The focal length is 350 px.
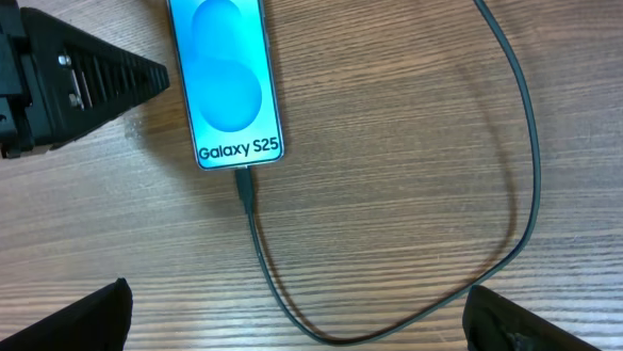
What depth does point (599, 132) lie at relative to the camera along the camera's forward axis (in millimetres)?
221

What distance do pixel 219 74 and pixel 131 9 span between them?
0.306 feet

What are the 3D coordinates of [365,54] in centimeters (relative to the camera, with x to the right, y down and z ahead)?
(3.7, -8.2, 23.7)

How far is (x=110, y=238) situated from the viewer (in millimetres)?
296

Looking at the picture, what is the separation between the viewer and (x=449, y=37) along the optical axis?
0.227 meters

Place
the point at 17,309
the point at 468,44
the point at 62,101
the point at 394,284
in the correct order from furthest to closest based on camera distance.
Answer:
the point at 17,309 > the point at 394,284 > the point at 468,44 > the point at 62,101

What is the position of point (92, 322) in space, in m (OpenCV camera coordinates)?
(-0.049, 0.033, 0.075)

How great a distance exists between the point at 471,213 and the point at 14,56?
0.276m

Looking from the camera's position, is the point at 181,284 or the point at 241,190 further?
the point at 181,284

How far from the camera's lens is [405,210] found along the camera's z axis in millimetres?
248

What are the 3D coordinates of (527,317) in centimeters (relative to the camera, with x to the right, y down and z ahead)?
(4.6, 3.0, 7.5)

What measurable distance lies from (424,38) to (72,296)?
37.0cm

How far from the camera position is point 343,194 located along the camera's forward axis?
0.254 metres

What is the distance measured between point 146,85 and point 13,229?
0.231 metres

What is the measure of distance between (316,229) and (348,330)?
83 millimetres

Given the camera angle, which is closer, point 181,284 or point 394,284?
point 394,284

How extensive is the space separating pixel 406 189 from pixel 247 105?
0.128 meters

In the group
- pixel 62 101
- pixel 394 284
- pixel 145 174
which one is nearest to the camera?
pixel 62 101

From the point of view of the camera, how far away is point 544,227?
0.769 feet

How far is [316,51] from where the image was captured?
24.2 centimetres

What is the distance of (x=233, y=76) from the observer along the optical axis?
24.7 cm

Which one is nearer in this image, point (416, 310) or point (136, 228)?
point (416, 310)

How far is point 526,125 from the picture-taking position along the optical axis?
0.227m
